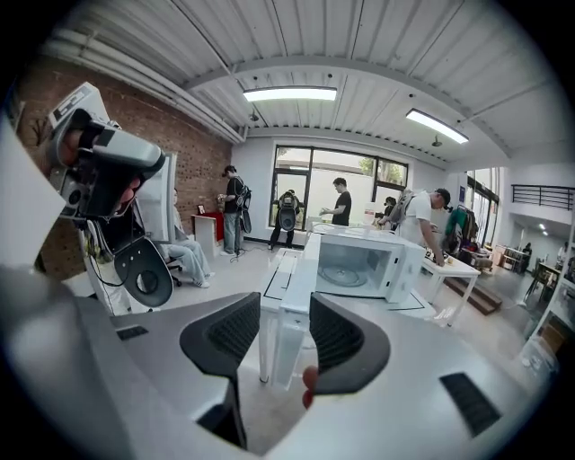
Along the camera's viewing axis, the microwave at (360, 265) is 0.7 m out.
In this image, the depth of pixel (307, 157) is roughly 3.2 m.
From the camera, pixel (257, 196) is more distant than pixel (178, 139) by 1.7 m.
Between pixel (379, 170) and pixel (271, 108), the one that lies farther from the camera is pixel (379, 170).
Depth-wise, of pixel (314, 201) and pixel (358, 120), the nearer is pixel (358, 120).
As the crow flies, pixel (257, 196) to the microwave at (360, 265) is 3.1 m.
